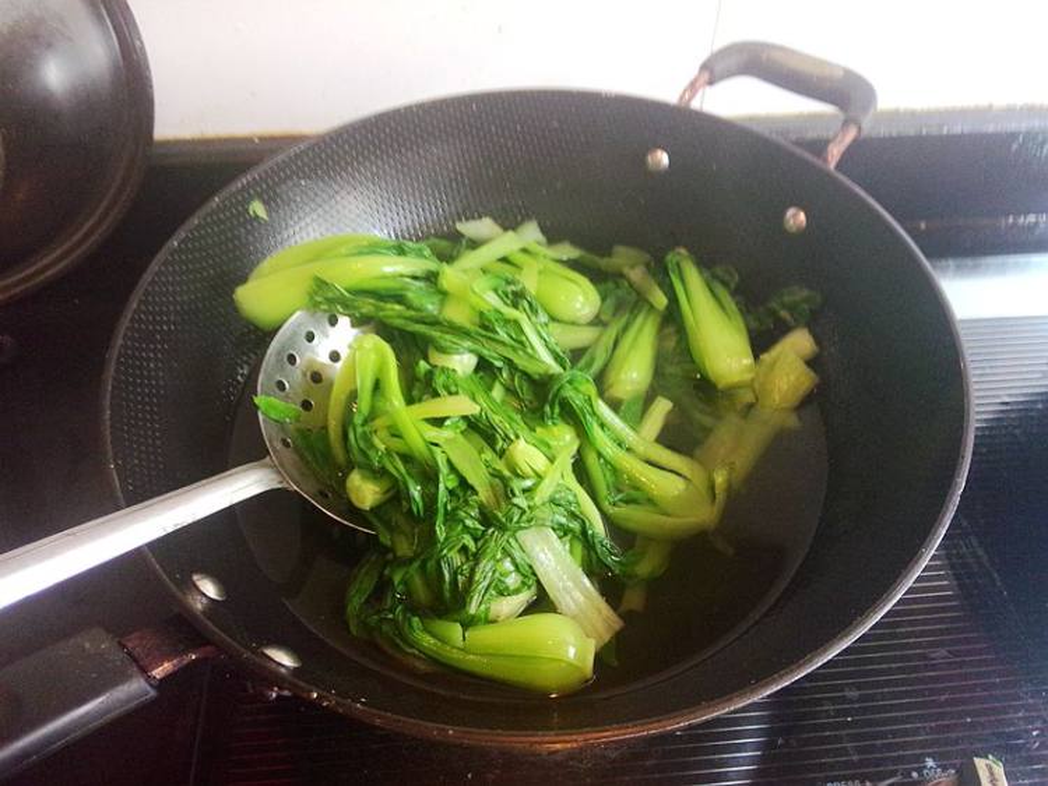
Compute the depth of the wok rim in camera coordinates. Use millimetres. Tell me briefly. Answer: 404 mm.
Compute the depth of the pan handle @ (794, 81) in camera coordinates. Use millimetres. Tell me briefly. Answer: 526 mm.
Compute the depth of the surface at (671, 638) in camera coordinates. Use millimetres. Tell me briefly. Answer: 491 mm.
Compute the depth of the surface at (25, 566) in camera coordinates. Use millimetres. Tell me briefly. Answer: 379 mm.
